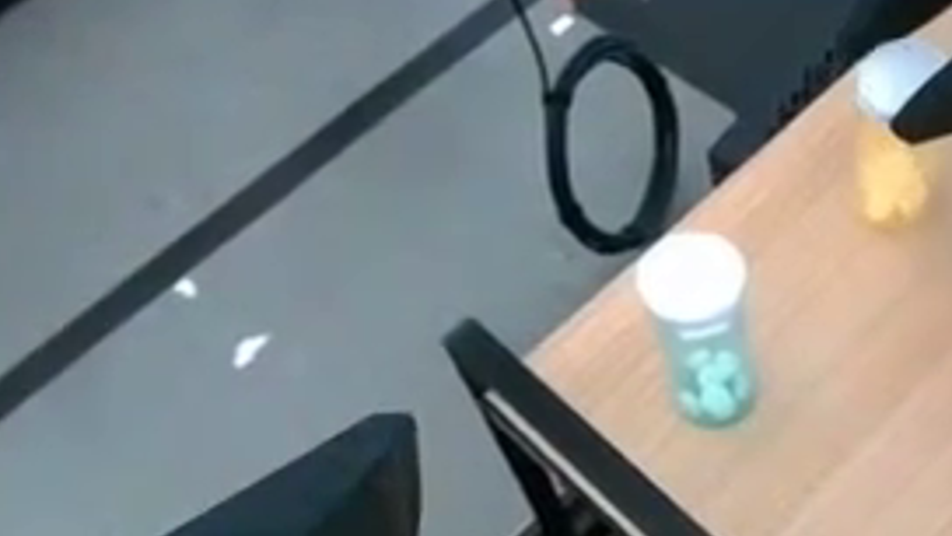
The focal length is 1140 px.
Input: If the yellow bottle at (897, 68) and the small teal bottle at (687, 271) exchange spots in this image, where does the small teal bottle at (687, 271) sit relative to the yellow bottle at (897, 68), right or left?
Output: Right.
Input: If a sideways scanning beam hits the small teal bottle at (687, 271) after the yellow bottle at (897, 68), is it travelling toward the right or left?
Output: Left.
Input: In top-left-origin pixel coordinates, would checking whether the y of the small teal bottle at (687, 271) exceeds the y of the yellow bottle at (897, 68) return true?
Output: Yes.
